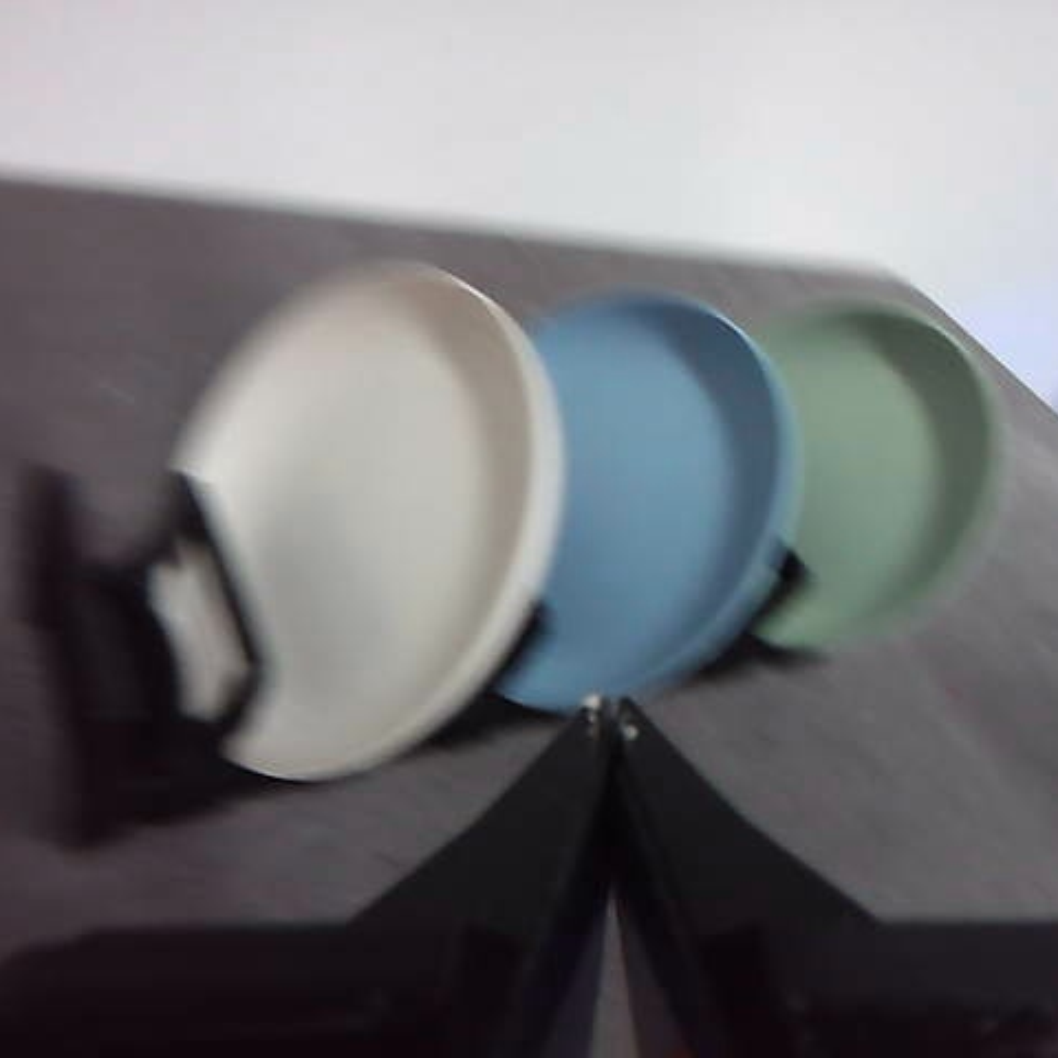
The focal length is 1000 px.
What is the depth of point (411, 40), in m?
0.708
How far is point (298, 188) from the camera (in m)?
0.751
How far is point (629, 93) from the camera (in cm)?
82.5
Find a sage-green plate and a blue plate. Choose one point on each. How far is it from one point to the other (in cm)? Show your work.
Sage-green plate: at (889, 395), depth ≈ 54.1 cm
Blue plate: at (677, 419), depth ≈ 45.3 cm
Offset across the image ≈ 12.2 cm
Depth offset = 54.1 - 45.3 = 8.8 cm
Straight-line distance = sqrt(offset across the image^2 + depth offset^2) = sqrt(12.2^2 + 8.8^2) = 15.0 cm
